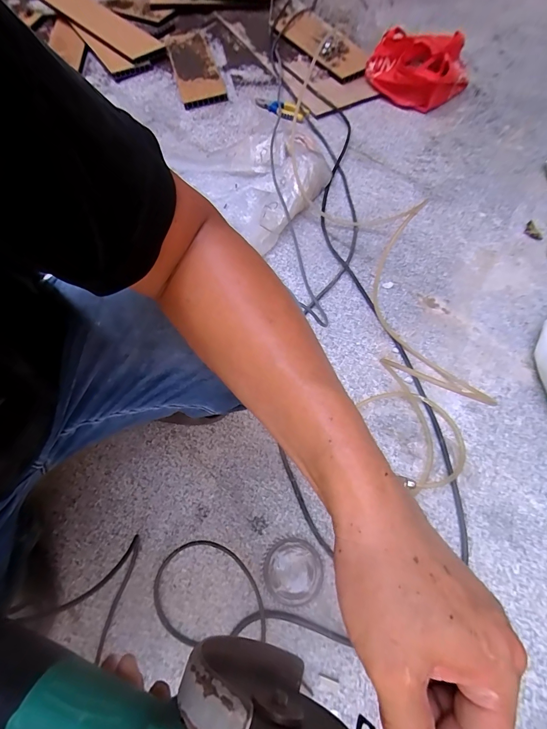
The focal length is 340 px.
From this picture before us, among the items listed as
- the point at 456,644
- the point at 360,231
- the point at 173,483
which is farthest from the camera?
the point at 360,231

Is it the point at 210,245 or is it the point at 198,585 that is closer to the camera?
the point at 210,245

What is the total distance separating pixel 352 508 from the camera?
17.9cm

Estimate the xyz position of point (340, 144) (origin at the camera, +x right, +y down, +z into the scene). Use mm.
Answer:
(207, -677, 1046)

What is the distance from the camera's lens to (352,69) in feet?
3.853

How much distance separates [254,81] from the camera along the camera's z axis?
1256mm

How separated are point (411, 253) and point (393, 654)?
2.846 feet

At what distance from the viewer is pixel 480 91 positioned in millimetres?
1189

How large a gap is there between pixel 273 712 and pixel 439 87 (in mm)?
1512

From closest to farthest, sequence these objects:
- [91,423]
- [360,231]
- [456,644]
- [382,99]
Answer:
[456,644] < [91,423] < [360,231] < [382,99]

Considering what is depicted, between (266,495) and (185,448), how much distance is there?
7.10 inches

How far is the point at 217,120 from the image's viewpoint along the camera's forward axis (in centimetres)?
114.3

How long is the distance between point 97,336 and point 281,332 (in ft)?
0.759

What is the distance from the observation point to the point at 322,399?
8.08 inches

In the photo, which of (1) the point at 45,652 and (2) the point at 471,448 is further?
(2) the point at 471,448

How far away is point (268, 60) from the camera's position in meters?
1.285

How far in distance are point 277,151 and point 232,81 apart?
0.549m

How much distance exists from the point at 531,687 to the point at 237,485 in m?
0.519

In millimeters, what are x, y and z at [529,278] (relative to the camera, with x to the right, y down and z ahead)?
(606, -205, 808)

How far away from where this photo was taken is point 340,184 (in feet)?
3.244

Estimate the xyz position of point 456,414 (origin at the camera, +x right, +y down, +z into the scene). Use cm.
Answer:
(35.8, 9.9, 66.8)

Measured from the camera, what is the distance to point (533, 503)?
1.947ft

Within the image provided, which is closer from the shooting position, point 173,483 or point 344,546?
point 344,546
